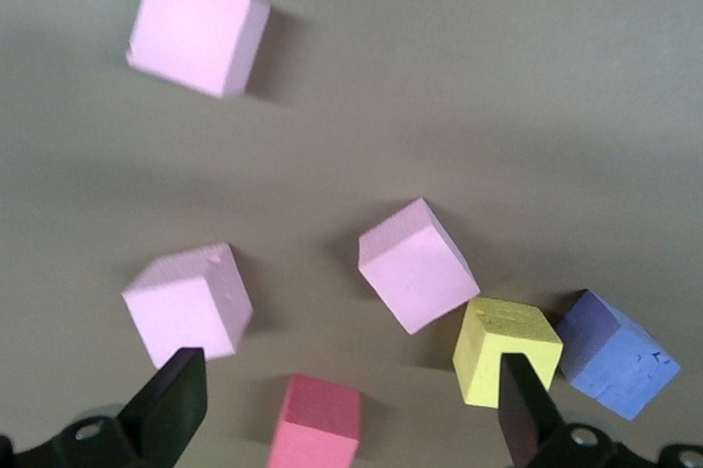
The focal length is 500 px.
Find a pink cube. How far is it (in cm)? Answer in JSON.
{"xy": [188, 303], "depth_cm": 34.2}
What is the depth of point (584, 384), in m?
0.37
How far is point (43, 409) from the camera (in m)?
0.43
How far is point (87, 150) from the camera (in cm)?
37.4
